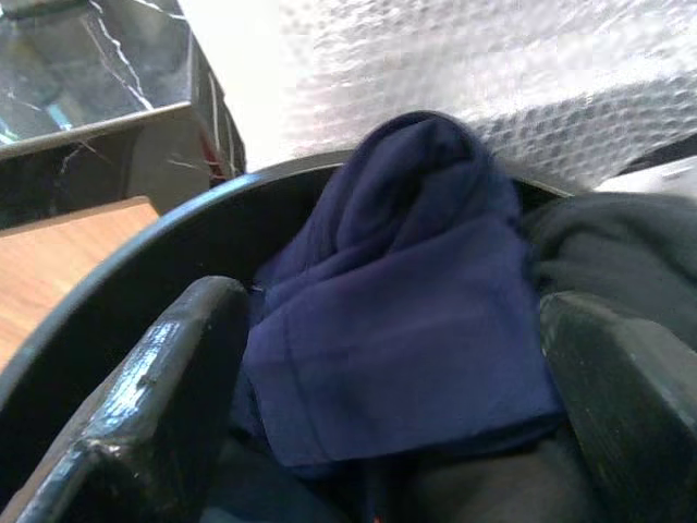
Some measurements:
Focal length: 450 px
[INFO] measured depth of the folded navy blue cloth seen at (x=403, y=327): 16.2 centimetres
